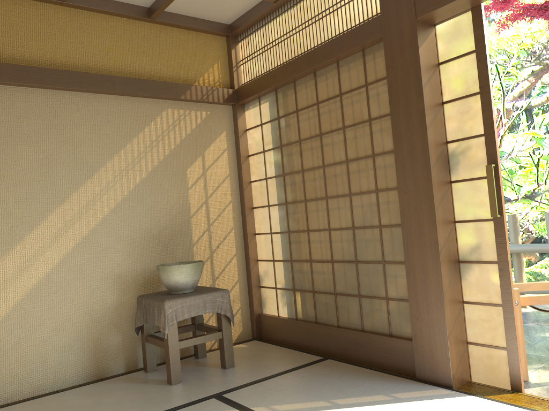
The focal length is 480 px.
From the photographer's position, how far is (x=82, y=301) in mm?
3609

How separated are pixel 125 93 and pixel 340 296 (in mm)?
2371

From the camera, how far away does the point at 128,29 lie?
13.2ft

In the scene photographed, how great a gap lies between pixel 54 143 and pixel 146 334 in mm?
1611

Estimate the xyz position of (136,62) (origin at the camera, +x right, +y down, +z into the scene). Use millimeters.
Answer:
(-1164, -1214, 4026)

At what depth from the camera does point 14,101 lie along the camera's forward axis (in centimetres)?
344

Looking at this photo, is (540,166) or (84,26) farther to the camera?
(540,166)

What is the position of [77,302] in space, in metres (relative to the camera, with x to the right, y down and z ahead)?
(-1.49, 0.73, 3.59)

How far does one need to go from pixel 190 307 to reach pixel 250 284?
1.11 meters

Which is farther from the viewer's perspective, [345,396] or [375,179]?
[375,179]

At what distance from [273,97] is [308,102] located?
0.48m

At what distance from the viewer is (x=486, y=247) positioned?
281 cm

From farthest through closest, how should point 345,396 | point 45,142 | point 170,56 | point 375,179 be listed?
point 170,56, point 45,142, point 375,179, point 345,396

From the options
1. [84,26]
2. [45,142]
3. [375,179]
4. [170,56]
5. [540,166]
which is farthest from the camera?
[540,166]

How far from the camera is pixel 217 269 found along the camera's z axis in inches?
170

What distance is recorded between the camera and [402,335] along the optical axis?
10.5ft

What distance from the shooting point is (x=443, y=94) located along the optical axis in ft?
9.80

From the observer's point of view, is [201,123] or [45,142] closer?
[45,142]

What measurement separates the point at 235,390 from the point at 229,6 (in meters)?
3.15

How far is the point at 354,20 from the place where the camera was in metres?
3.39

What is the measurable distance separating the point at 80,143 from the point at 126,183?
1.54 ft

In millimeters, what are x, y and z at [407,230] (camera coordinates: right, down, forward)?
(841, 161, 3012)

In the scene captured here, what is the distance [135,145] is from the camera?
396 centimetres
